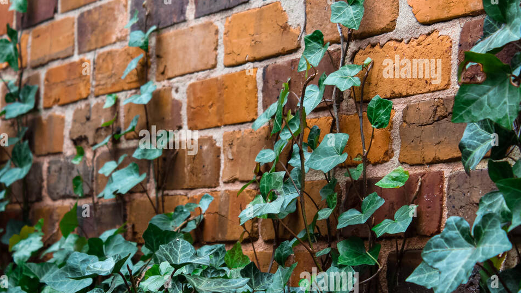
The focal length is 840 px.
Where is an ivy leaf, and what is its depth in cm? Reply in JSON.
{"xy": [462, 251], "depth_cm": 85.5}
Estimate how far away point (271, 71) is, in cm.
116.7
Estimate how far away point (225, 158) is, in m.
1.211
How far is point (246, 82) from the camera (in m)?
1.195
